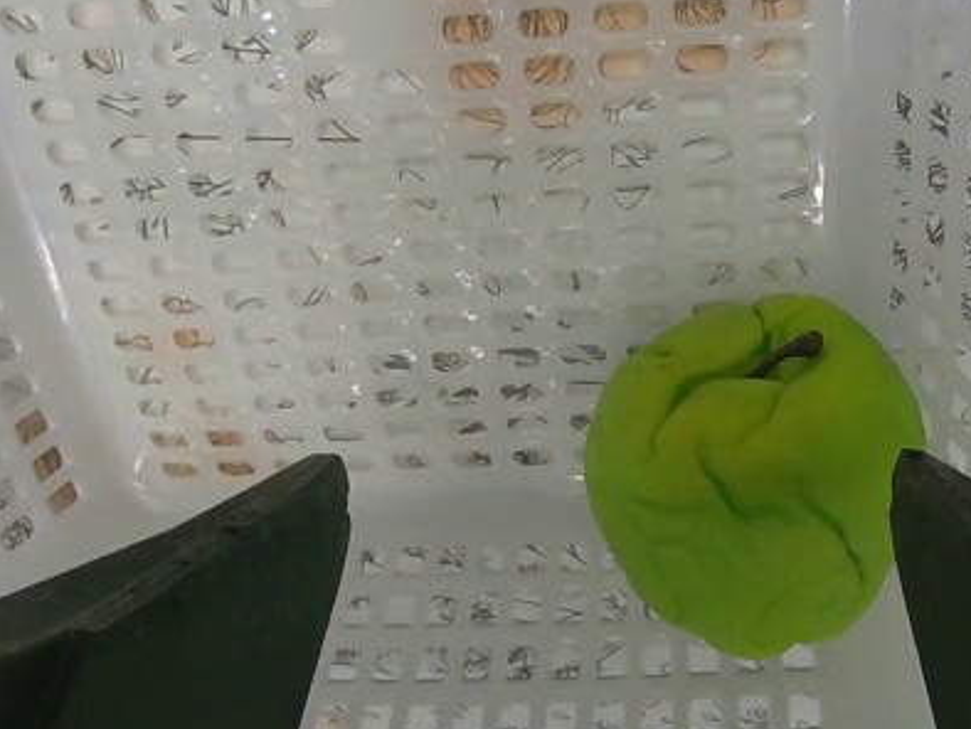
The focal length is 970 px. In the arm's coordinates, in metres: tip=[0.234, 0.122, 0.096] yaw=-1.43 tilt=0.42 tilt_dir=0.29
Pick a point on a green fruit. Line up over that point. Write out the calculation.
Green fruit: at (755, 469)
Going straight down, the gripper lands at: (635, 360)
Gap right in the picture ≈ 0.022 m
Gap up in the picture ≈ -0.008 m
Picture right, in the arm's axes = (cos(yaw), sin(yaw)) = (cos(-1.43), sin(-1.43)) = (0.140, -0.990)
Picture up, in the arm's axes = (-sin(yaw), cos(yaw)) = (0.990, 0.140)
Move = gap right × picture right + gap up × picture up = 0.022 × (0.140, -0.990) + (-0.008) × (0.990, 0.140) = (-0.005, -0.023) m
Goal = tip + move = (0.234, 0.122) + (-0.005, -0.023) = (0.229, 0.099) m
Length of the move = √((-0.005)² + (-0.023)²) = 0.024 m
Lined up already (within 0.02 m)? 0.024 ≥ 0.02, so no
